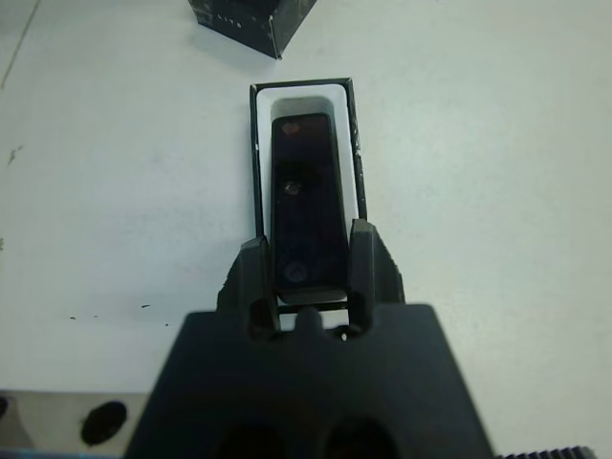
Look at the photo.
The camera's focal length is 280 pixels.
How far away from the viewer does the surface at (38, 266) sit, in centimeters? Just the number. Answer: 14.1
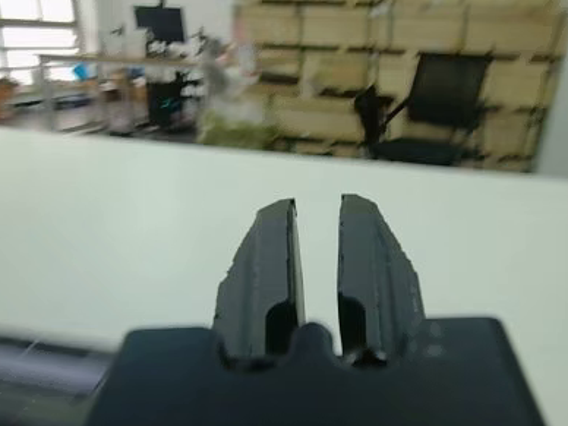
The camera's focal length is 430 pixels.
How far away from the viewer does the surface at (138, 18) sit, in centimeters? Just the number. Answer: 371.2
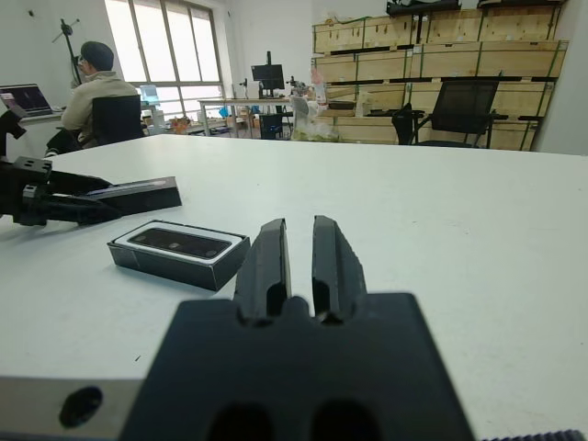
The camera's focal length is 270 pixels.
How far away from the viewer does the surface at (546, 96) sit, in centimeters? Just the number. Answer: 197.3
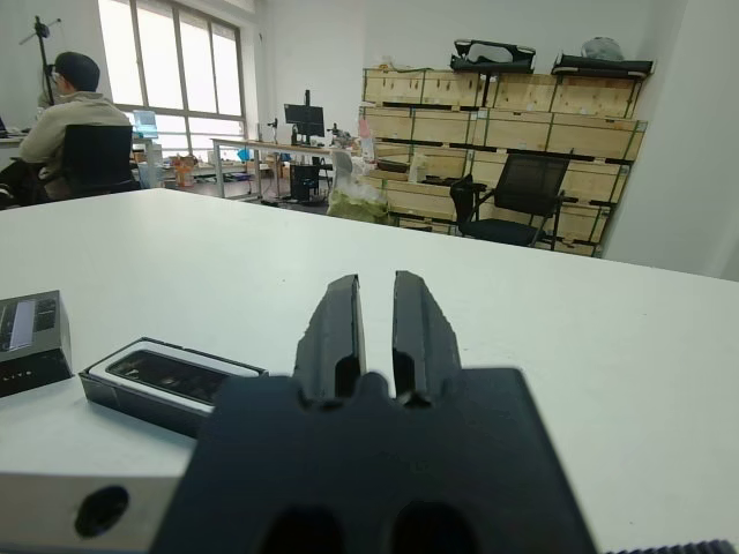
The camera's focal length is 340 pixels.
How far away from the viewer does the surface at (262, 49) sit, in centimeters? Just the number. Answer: 411.0
